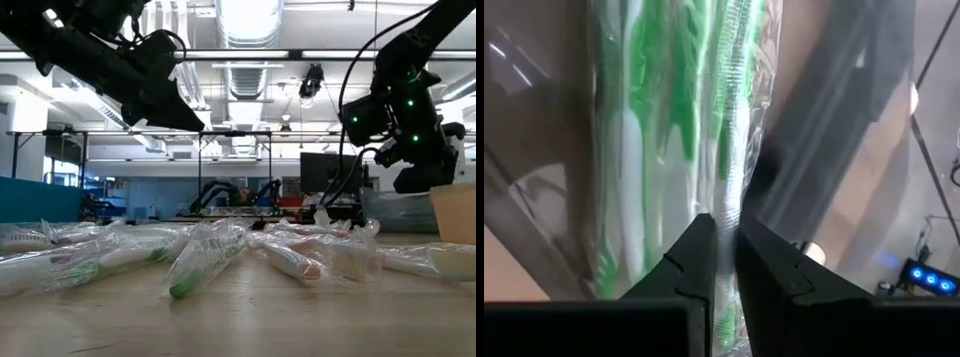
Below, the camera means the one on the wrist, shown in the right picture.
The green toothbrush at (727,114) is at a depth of 0.099 meters.
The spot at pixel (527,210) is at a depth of 0.125 meters.
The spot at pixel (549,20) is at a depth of 0.111 meters.
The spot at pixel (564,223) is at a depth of 0.136 meters.
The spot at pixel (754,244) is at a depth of 0.083 meters.
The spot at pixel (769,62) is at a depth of 0.188 meters.
